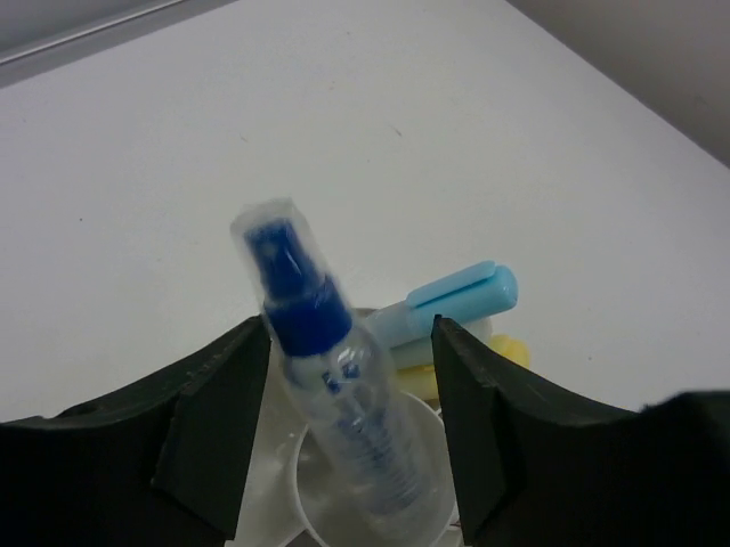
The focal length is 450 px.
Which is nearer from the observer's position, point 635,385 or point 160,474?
point 160,474

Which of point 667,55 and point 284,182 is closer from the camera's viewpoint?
point 284,182

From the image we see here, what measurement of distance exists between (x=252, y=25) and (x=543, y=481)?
46.9cm

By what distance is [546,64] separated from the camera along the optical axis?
0.489 metres

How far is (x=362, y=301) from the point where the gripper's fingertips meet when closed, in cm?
16.9

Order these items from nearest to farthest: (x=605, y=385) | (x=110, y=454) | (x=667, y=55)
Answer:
1. (x=110, y=454)
2. (x=605, y=385)
3. (x=667, y=55)

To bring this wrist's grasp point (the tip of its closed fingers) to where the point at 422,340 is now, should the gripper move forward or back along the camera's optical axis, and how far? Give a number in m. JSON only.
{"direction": "forward", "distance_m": 0.042}

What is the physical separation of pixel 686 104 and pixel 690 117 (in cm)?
1.8

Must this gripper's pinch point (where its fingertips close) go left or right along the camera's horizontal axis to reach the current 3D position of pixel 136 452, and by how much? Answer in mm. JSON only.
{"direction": "left", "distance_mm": 29}

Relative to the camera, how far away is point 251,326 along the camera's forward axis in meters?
0.138

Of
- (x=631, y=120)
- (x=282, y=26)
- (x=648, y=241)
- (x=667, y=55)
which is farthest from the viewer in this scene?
(x=667, y=55)

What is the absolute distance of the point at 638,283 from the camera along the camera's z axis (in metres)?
0.375

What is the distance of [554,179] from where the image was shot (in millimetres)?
411

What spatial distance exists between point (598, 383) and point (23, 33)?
1.782ft

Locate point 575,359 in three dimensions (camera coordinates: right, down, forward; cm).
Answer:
(15.3, 6.4, 33.1)

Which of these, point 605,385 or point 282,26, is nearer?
point 605,385

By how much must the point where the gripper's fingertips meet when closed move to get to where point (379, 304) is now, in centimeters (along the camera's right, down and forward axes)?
(1.4, 0.3, 17.0)

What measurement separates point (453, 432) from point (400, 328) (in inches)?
2.84

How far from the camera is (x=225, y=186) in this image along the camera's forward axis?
33.8 cm

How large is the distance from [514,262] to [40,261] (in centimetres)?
33.8

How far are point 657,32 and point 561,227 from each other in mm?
317

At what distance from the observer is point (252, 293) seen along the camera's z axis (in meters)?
0.306

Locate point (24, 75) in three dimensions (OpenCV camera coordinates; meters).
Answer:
(-0.272, -0.156, 0.349)

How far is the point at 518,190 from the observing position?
1.296 ft

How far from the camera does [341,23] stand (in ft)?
1.476

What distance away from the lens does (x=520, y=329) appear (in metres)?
0.333

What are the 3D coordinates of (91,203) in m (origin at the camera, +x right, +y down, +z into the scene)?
(-0.194, -0.050, 0.310)
